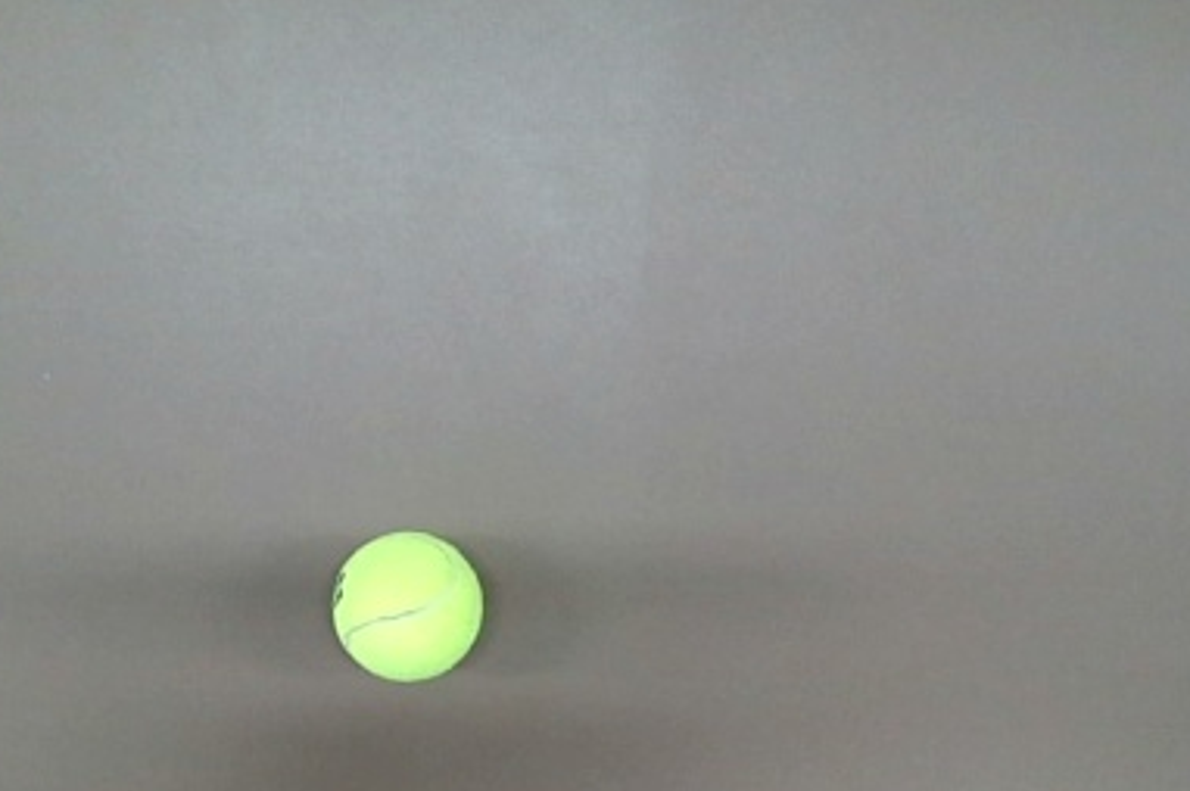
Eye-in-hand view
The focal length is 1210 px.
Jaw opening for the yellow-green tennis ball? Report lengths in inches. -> 2.4 in.
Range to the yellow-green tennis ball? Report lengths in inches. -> 19.7 in.
